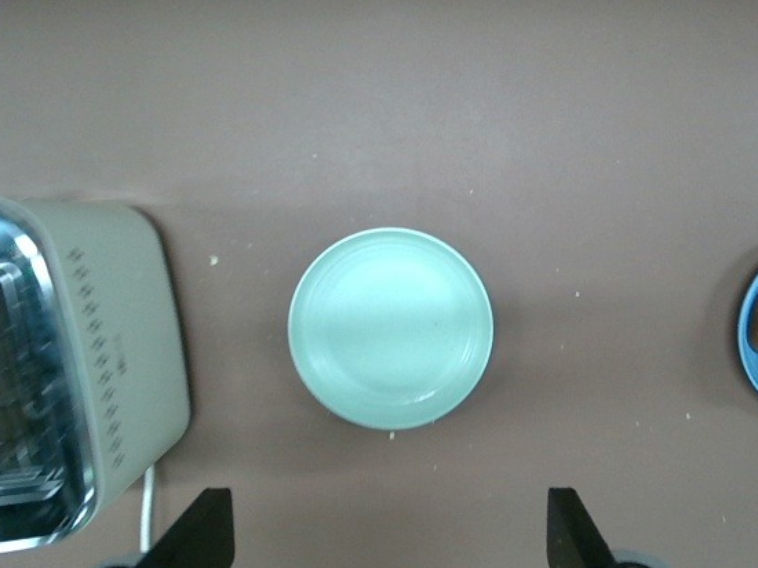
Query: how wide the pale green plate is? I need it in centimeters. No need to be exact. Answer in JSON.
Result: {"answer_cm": 20}
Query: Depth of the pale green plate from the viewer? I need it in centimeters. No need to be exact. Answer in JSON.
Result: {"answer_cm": 53}
